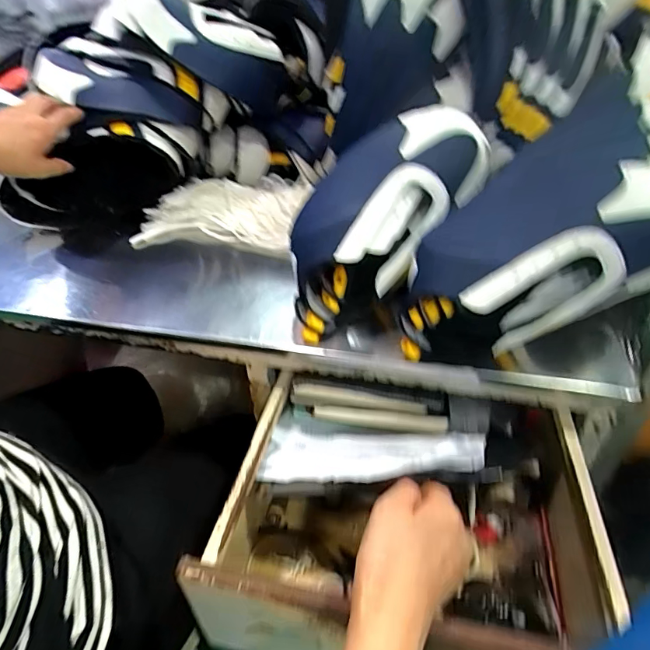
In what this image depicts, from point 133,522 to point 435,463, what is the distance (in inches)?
11.60

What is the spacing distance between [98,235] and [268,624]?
0.58 metres

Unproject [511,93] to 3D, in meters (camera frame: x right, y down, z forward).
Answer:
(0.193, -0.239, 0.451)

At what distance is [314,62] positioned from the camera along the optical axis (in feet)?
2.24

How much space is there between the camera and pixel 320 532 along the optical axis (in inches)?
18.22

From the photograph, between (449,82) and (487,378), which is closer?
(487,378)

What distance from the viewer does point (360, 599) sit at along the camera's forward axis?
0.827 feet

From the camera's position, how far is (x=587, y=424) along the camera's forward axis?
1.404 feet

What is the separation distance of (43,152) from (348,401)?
47.3cm

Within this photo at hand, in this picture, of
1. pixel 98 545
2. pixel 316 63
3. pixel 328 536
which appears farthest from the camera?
pixel 316 63

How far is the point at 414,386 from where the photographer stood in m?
0.44

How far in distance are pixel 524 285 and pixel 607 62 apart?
303 millimetres

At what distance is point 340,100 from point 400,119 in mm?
125

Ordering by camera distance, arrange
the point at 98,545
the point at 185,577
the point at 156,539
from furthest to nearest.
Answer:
the point at 156,539
the point at 98,545
the point at 185,577

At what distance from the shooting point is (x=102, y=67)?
0.59 m

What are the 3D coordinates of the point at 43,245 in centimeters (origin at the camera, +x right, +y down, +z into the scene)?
(-44.5, -12.6, 69.0)

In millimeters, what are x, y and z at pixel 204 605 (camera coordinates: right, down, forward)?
(-91, 212, 329)

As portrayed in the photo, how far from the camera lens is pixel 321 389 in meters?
0.45

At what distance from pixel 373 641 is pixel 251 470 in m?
0.18

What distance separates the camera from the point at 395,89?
1.770 ft

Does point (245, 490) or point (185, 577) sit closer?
point (185, 577)

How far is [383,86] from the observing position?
550 millimetres

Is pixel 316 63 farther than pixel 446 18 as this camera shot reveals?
Yes
